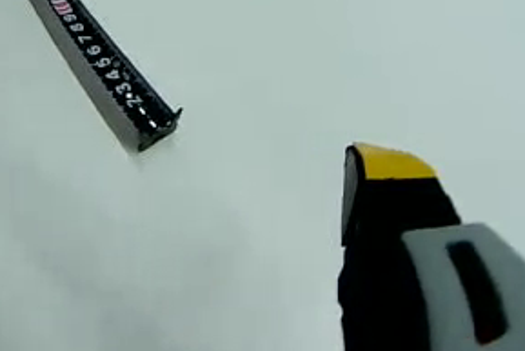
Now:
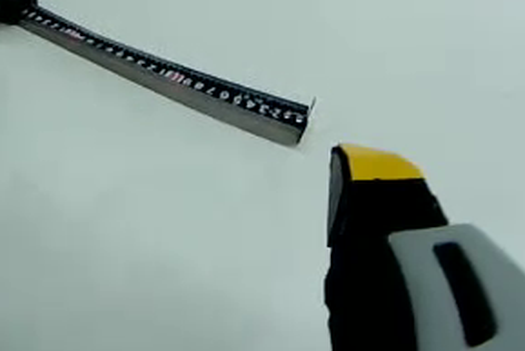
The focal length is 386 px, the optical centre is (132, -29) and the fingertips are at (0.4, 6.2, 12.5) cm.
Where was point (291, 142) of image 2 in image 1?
[132, 146]
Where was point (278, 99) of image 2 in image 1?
[147, 86]
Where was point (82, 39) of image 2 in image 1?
out of view
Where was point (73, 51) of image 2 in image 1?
out of view
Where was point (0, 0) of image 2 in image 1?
out of view
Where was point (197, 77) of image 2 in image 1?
[82, 17]
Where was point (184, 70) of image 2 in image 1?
[77, 4]
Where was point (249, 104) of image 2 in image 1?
[112, 75]
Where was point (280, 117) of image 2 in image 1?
[134, 109]
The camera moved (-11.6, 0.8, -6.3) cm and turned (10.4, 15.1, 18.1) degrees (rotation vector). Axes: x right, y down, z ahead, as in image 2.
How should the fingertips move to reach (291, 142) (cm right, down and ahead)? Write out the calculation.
Same point in image 1: (132, 146)
Lens distortion: too large to triangulate
Depth ~ 22.5 cm
Right of the camera ~ 10.7 cm
Down from the camera ~ 11.5 cm
From the fingertips = (right, down, depth) - fingertips = (10.7, 11.5, 22.5) - (0.4, 6.2, 12.5) = (10.3, 5.3, 10.0) cm
Between the fingers? no
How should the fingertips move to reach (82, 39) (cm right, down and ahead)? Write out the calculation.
Same point in image 1: out of view, so can't triangulate
Depth ~ 31.4 cm
Right of the camera = (x - centre x) * depth / focal length = (82 - 132) * 31.4 / 386 = -4.1 cm
Down from the camera = (y - centre y) * depth / focal length = (39 - (-29)) * 31.4 / 386 = 5.5 cm
From the fingertips = (right, down, depth) - fingertips = (-4.1, 5.5, 31.4) - (0.4, 6.2, 12.5) = (-4.5, -0.7, 18.9) cm
Between the fingers? no
